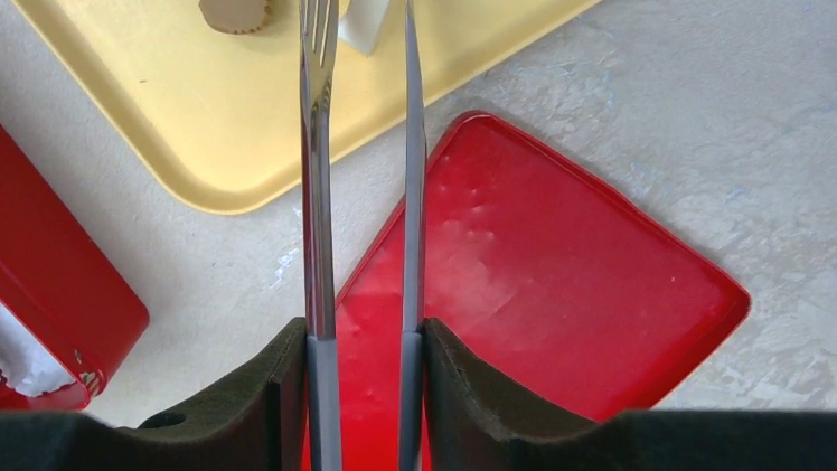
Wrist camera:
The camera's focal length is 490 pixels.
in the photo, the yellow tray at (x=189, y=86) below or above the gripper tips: above
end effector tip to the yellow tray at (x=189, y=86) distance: 13.8 centimetres
